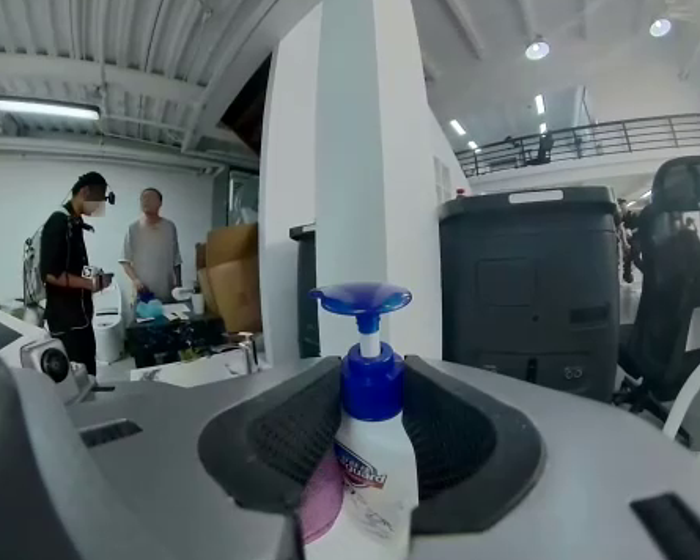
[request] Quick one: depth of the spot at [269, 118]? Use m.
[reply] 1.179 m.
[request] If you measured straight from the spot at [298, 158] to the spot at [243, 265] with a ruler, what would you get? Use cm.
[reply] 72.4 cm.
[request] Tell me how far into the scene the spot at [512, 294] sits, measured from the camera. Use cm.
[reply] 53.0 cm.
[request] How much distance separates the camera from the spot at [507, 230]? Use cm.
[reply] 51.4 cm.
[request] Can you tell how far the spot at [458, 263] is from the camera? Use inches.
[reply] 23.8 in.
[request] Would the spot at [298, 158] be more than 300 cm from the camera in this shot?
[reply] No.
